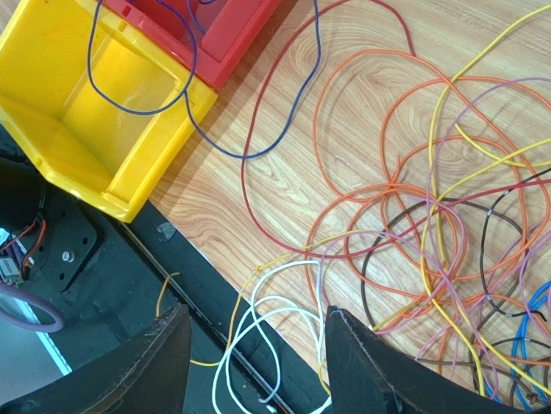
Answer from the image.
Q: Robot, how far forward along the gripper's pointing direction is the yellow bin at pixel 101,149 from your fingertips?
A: about 26.5 centimeters
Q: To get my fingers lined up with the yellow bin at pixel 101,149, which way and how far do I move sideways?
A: left by 13.9 centimeters
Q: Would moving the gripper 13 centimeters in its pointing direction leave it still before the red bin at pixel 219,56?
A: yep
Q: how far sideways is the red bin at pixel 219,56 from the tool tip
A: left by 2.7 centimeters
